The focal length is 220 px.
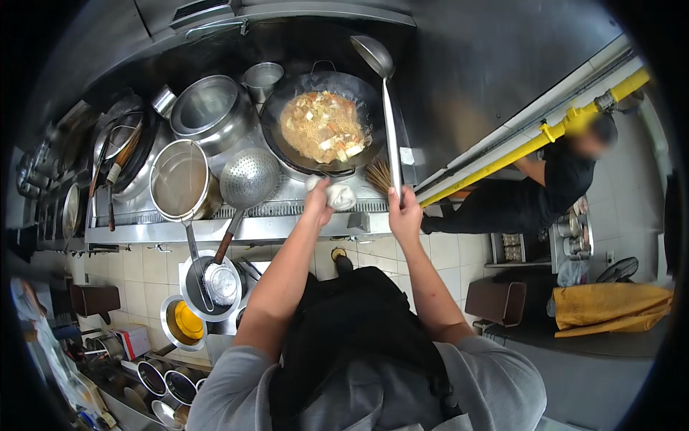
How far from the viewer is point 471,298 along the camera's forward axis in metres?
1.555

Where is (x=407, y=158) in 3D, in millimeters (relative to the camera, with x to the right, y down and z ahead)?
(251, -266, 840)

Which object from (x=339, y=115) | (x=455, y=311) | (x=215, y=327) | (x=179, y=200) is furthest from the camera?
(x=215, y=327)

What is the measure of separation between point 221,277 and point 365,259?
949mm

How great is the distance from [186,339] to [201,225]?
0.575m

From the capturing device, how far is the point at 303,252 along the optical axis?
473 mm

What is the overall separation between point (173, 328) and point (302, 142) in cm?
100.4

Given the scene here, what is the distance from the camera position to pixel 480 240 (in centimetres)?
166.2

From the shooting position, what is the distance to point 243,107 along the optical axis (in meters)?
0.716

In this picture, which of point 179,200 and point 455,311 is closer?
point 455,311

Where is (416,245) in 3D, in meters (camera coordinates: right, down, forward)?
(0.159, 0.048, 0.474)

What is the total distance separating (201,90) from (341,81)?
589mm

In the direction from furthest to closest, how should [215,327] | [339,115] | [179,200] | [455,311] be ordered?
1. [215,327]
2. [339,115]
3. [179,200]
4. [455,311]

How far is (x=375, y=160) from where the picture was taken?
2.634 ft

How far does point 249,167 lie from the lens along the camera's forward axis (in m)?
0.767

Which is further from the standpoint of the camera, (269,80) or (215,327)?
(215,327)

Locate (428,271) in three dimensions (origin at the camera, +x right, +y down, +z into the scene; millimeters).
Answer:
(183, 104, 455)

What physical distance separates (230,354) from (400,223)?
415mm

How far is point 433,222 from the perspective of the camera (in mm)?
1555

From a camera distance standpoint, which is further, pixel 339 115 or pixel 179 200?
pixel 339 115

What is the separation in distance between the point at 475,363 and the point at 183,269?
3.343 feet

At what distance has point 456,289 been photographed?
1.611 meters

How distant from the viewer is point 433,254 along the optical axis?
1543 mm
